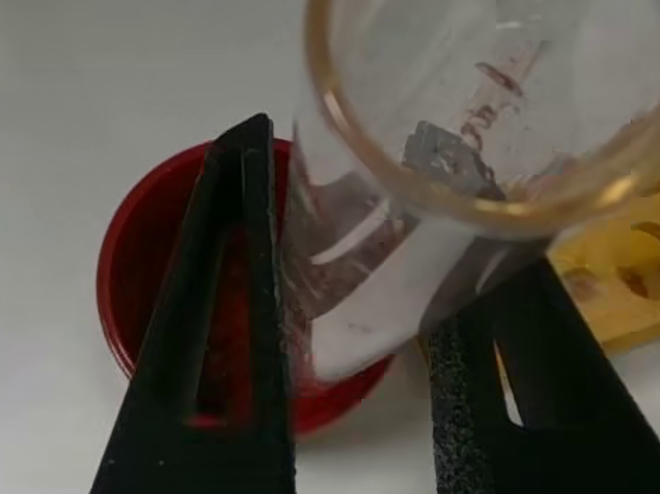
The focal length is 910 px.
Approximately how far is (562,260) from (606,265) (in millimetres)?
13

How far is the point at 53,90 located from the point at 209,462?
287mm

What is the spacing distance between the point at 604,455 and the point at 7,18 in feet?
1.059

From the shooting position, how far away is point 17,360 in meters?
0.307

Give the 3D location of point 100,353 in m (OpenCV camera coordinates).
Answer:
(-0.080, 0.037, 0.312)

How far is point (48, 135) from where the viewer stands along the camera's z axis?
1.093 ft

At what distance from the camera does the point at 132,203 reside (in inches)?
9.31

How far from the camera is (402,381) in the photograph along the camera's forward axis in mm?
325

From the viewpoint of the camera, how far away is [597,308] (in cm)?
25.2

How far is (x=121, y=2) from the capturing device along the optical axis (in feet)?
1.163

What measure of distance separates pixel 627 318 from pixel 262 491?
19.5 cm

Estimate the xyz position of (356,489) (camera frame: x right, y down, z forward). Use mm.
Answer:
(8, 81, 312)

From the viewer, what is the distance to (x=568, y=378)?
0.298 feet

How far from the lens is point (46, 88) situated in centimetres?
33.9

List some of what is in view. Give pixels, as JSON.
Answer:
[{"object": "emptied test tube", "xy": [482, 104]}]
